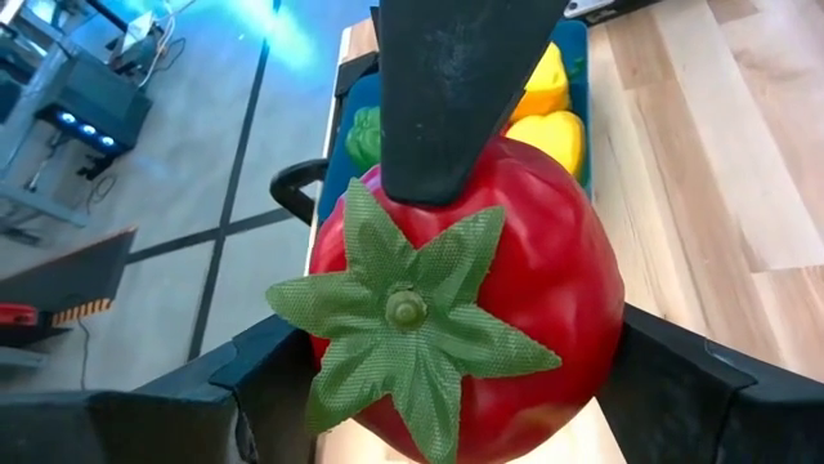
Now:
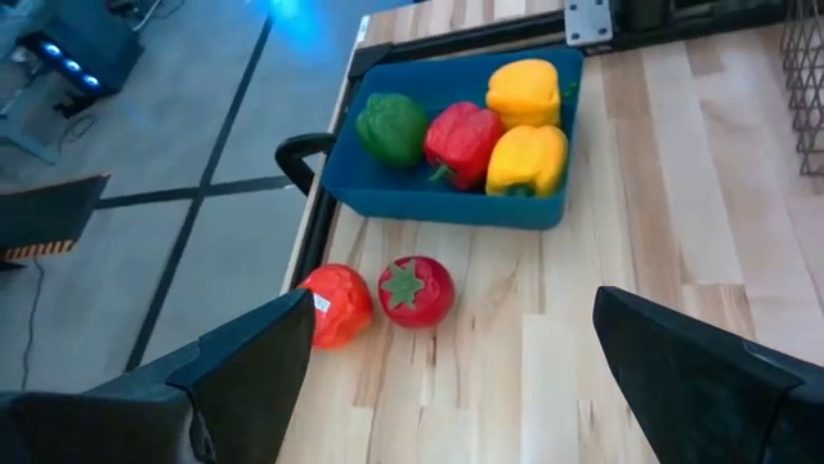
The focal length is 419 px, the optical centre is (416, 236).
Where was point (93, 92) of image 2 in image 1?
[110, 151]
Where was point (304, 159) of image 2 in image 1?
[301, 189]
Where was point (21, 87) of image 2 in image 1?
[44, 158]
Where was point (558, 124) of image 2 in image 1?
[568, 107]
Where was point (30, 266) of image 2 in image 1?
[76, 328]
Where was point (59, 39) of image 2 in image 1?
[72, 107]
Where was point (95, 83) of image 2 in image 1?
[111, 142]
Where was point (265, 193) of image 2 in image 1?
[282, 224]
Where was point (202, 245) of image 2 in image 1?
[230, 284]
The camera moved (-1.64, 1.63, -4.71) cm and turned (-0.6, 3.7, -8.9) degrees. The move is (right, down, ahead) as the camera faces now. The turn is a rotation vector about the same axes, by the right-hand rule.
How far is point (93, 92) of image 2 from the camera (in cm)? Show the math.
Match in image 1: (110, 151)
Lens distortion: small
Corrected for the turn = (110, 151) rotated by (0.6, -3.7, 8.9) degrees = (84, 91)
Shift in x = 84 - 93 = -9 px, too small to triangulate
Estimated depth ≈ 278.2 cm
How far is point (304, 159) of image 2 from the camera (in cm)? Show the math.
Match in image 1: (301, 189)
Lens distortion: small
Corrected for the turn = (301, 189) rotated by (0.6, -3.7, 8.9) degrees = (281, 164)
Shift in x = 281 - 304 = -23 px
Pixels from centre = 281 - 416 = -135 px
Depth = (focal length × move right - pixels from centre × move ahead) / shift = (419 × (-1.64) - (-135) × (-4.71)) / (-23) = (-687.16 - 635.85) / (-23) = -1323.01 / (-23) = 57.5 cm
